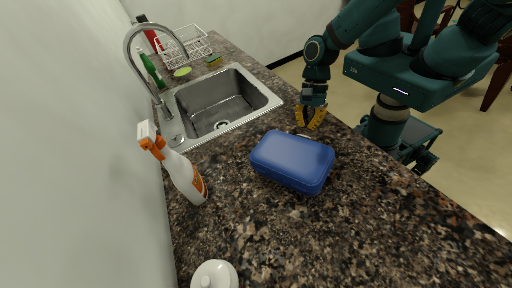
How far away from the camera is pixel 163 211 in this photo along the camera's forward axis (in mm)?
539

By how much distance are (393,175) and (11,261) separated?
2.166 ft

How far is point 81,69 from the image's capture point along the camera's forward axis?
490mm

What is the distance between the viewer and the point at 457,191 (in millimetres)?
1261

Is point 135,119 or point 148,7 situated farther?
point 148,7

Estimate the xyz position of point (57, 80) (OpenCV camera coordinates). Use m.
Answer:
(-0.391, -0.125, 0.379)

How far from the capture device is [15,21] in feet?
1.140

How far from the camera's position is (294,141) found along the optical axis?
53.6 cm

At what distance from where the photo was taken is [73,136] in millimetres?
345

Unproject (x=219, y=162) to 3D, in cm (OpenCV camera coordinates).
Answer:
(-12.2, 6.2, 64.1)

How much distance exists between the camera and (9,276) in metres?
0.177

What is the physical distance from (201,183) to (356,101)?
2.005 meters

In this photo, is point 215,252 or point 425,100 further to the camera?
point 425,100

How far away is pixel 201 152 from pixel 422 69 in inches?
30.99

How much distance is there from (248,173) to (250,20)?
236.7 cm

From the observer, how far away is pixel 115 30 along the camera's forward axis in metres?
1.053

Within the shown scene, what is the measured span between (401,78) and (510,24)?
0.778 feet

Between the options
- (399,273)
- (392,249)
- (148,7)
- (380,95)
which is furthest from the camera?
(148,7)

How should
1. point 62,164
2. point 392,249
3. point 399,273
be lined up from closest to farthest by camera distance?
1. point 62,164
2. point 399,273
3. point 392,249

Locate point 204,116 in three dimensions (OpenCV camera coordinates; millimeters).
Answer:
(-304, -162, 1133)

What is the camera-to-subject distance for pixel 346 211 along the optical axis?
0.456m

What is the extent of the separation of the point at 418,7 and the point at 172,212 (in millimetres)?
4739

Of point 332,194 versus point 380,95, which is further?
point 380,95
